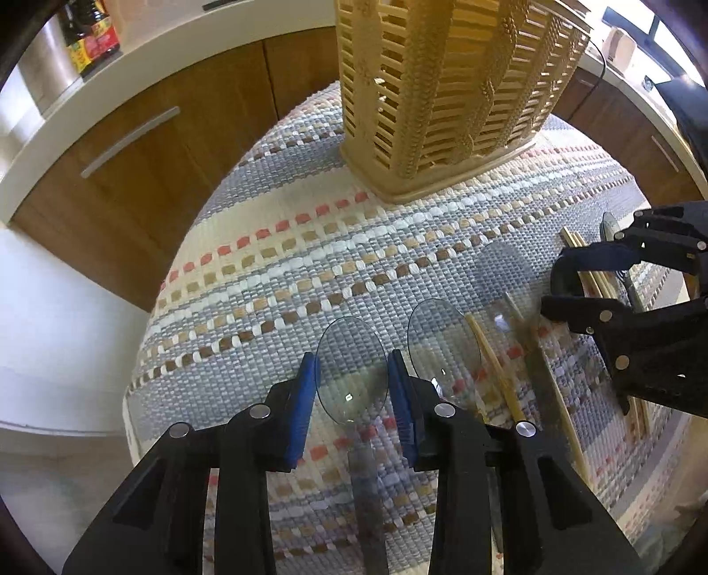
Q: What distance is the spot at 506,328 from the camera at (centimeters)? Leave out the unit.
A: 13.6
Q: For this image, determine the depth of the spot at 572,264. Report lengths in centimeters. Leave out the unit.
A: 12.3
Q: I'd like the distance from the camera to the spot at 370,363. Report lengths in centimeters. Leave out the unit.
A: 13.1
